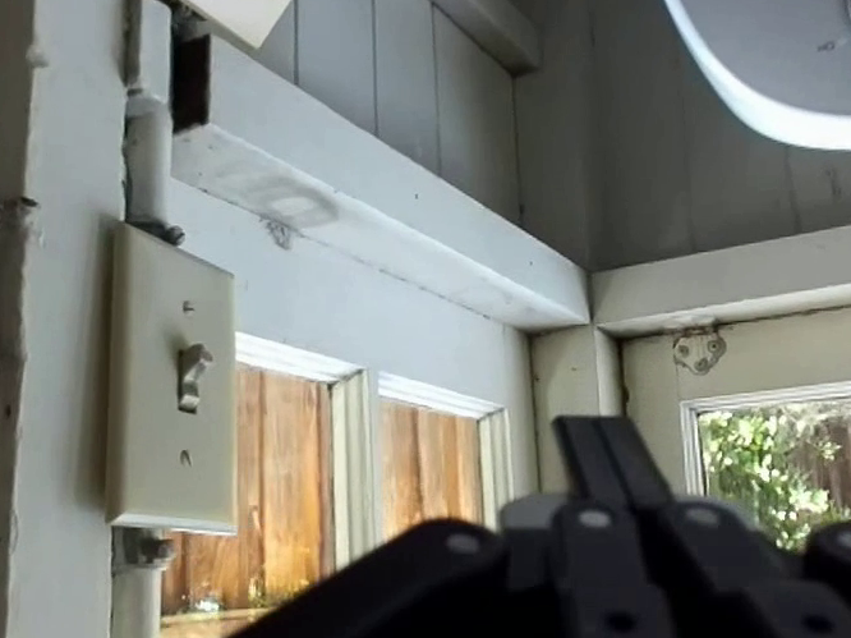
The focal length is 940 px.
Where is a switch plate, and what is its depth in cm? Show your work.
Location: (170, 450)
Edge pixels: (170, 528), (177, 250)
Size in the image = sqrt((177 - 170)^2 + (528 - 250)^2) = 278 px
Real size: about 11.0 cm
Distance = focal length * real size / size in the image = 940 * 11.0 / 278 = 37.2 cm
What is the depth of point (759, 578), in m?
0.108
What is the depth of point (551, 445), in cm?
76.4
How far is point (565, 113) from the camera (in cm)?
79.1
